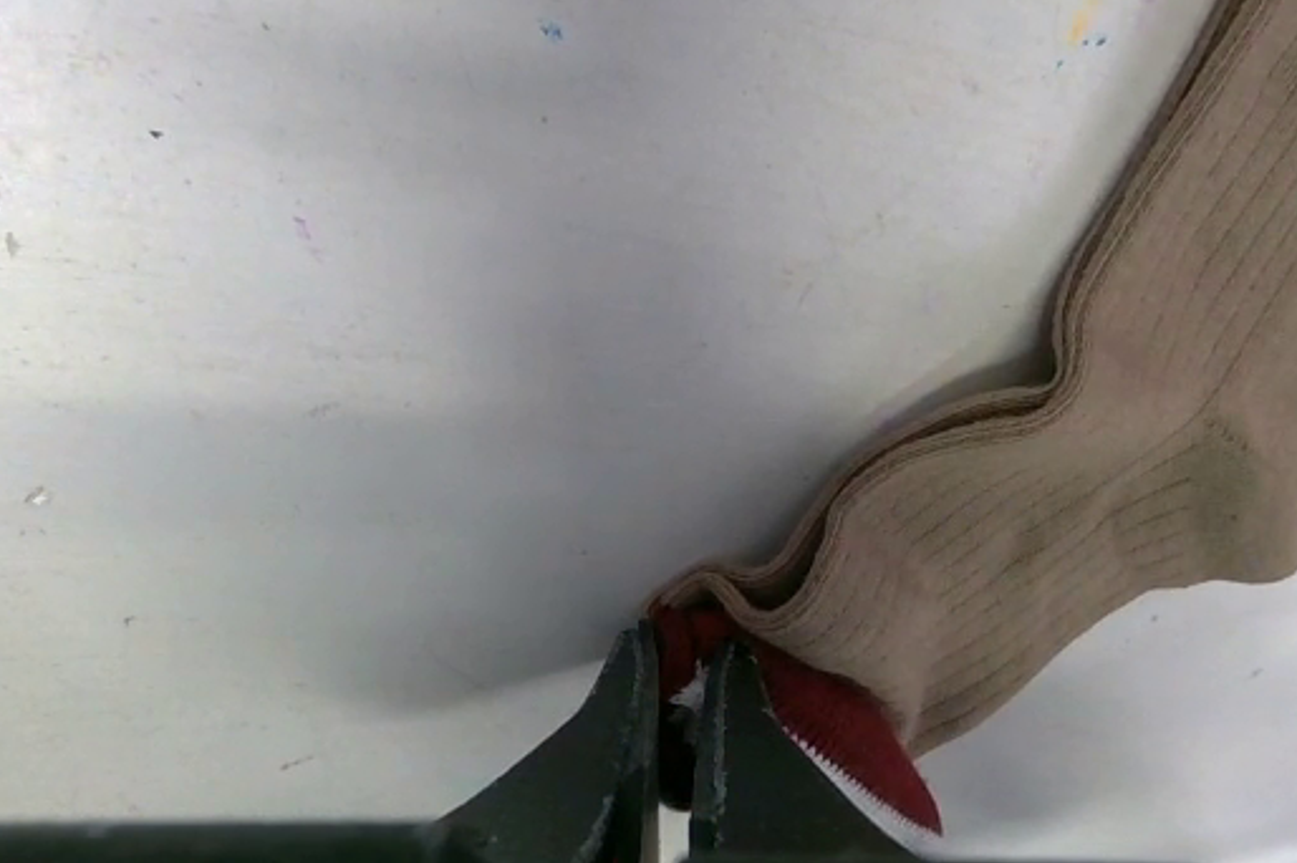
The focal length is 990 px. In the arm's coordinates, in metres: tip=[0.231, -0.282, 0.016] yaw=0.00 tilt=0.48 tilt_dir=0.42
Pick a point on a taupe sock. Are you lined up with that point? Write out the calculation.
Taupe sock: pixel (1247, 296)
Spot straight below the gripper: (673, 620)
Gap right in the picture ≈ 0.096 m
Gap up in the picture ≈ 0.041 m
Picture right, in the arm's axes = (cos(yaw), sin(yaw)) = (cos(0.00), sin(0.00)) = (1.000, 0.000)
Picture up, in the arm's axes = (-sin(yaw), cos(yaw)) = (0.000, 1.000)
Move = gap right × picture right + gap up × picture up = 0.096 × (1.000, 0.000) + 0.041 × (0.000, 1.000) = (0.096, 0.041) m
Target = tip + move = (0.231, -0.282) + (0.096, 0.041) = (0.327, -0.241) m
Distance to move = √(0.096² + 0.041²) = 0.104 m
Lined up (within 0.02 m)? 0.104 ≥ 0.02, so no
